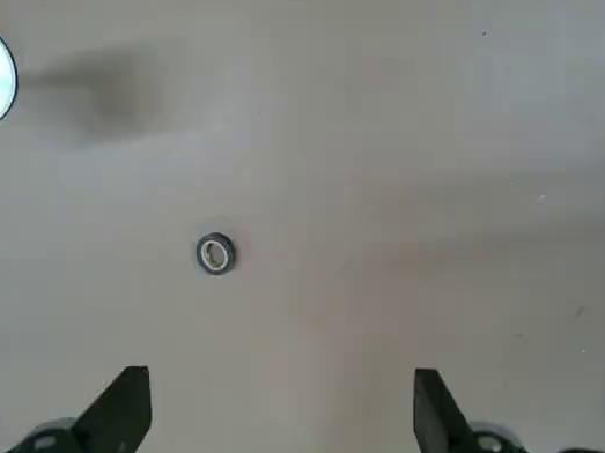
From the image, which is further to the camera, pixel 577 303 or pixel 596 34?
pixel 577 303

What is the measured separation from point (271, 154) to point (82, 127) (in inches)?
9.96

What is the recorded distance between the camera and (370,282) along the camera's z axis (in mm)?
614

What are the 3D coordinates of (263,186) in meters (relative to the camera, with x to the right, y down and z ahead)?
(-0.052, -0.053, 0.598)

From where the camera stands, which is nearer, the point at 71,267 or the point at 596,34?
the point at 596,34

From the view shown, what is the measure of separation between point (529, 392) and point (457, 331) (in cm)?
14.2

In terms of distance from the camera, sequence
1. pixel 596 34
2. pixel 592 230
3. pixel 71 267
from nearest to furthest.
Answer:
pixel 596 34 < pixel 592 230 < pixel 71 267

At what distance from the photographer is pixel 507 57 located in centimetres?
55.7

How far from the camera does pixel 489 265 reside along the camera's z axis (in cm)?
60.3

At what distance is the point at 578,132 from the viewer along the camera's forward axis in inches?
22.37

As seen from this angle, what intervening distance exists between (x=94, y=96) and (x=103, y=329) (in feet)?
1.063

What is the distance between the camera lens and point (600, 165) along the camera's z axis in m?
0.574

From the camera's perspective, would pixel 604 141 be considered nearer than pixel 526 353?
Yes

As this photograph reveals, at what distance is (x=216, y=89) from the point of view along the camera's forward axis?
579mm

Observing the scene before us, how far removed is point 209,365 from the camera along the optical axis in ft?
2.118

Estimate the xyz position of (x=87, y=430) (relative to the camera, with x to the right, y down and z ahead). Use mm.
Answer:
(-52, 49, 108)

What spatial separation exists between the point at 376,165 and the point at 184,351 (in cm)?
37.6

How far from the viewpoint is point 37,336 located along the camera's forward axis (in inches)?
25.63

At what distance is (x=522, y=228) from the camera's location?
59.3 centimetres

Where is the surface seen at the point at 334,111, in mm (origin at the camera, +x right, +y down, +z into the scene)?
(42, -148, 578)

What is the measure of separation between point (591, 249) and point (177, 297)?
56.9 centimetres

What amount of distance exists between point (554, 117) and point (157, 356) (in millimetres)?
629

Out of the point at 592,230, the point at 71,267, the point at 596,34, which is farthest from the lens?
the point at 71,267
